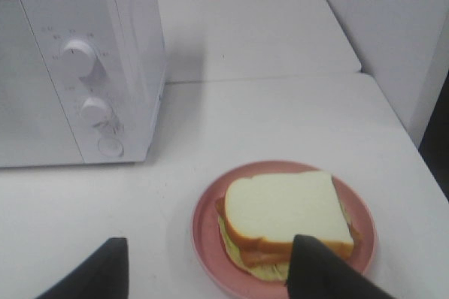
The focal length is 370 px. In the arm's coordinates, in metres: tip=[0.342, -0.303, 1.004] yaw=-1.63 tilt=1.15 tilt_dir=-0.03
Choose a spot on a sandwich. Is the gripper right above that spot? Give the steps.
Sandwich: pixel (283, 206)
Where the gripper would land: below the image
Error right in the image ≈ 0.077 m
Error up in the image ≈ 0.203 m
Image right, in the arm's axes = (cos(yaw), sin(yaw)) = (cos(-1.63), sin(-1.63)) = (-0.059, -0.998)
Image up, in the arm's axes = (-sin(yaw), cos(yaw)) = (0.998, -0.059)
Move = error right × image right + error up × image up = 0.077 × (-0.059, -0.998) + 0.203 × (0.998, -0.059) = (0.198, -0.089) m
Target = tip + move = (0.342, -0.303) + (0.198, -0.089) = (0.540, -0.392) m
Length of the move = √(0.198² + (-0.089)²) = 0.217 m
Lined up (within 0.02 m)? 0.217 ≥ 0.02, so no
